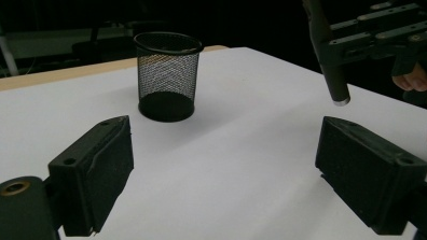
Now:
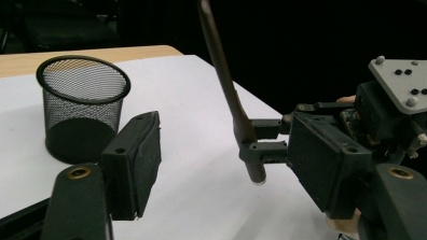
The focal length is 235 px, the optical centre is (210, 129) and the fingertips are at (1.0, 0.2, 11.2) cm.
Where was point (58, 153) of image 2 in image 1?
[149, 113]
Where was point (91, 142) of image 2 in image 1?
[174, 105]
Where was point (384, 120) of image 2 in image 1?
out of view
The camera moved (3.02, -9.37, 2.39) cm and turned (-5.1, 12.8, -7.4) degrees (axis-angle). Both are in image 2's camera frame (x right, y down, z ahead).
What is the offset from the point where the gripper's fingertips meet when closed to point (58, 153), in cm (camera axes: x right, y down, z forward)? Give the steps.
Match in image 1: (149, 113)
Lens distortion: small
Corrected for the turn = (149, 113) rotated by (5.1, -12.8, 7.4) degrees = (92, 77)
Disparity in y = 77 - 153 = -76 px
Pixels from centre = 77 - 129 = -52 px
Depth = (focal length × move down - pixels from centre × move ahead) / disparity = (235 × (-9.37) - (-52) × 2.39) / (-76) = (-2201.95 - (-124.28)) / (-76) = -2077.67 / (-76) = 27.3 cm
Right of the camera = (x - centre x) × depth / focal length = (58 - 210) × 27.3 / 235 = -17.7 cm
Down from the camera = (y - centre y) × depth / focal length = (153 - 129) × 27.3 / 235 = 2.8 cm
Offset = (right, down, depth) - fingertips = (-17.7, 2.8, 27.3) - (1.0, 0.2, 11.2) = (-18.7, 2.6, 16.1) cm
If I closed now, would that point be between the fingertips? no
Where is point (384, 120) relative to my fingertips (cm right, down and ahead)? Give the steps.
Match in image 1: out of view, so can't triangulate
Depth by eye ≈ 17.2 cm
Right of the camera ≈ 12.9 cm
Down from the camera ≈ -0.7 cm
Offset = (right, down, depth) - fingertips = (12.9, -0.7, 17.2) - (1.0, 0.2, 11.2) = (11.9, -0.9, 6.0) cm
If I closed now, would that point be between the fingertips? no
